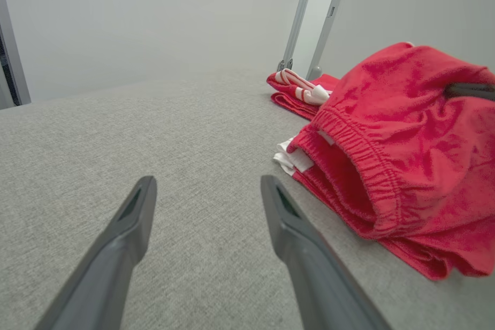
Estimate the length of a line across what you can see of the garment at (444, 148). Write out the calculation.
Real span ~ 12.2 cm
Opposite edges: (367, 238), (487, 100)
Span in the image = sqrt((487 - 367)**2 + (238 - 100)**2) = 183 px
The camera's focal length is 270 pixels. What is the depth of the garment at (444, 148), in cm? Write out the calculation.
Depth = focal length * real span / span in the image = 270 * 12.2 / 183 = 18.0 cm
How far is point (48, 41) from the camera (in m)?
0.482
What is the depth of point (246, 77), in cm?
45.8
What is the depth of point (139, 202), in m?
0.086
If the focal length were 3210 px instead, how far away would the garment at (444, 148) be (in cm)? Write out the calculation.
Depth = focal length * real span / span in the image = 3210 * 12.2 / 183 = 214.0 cm
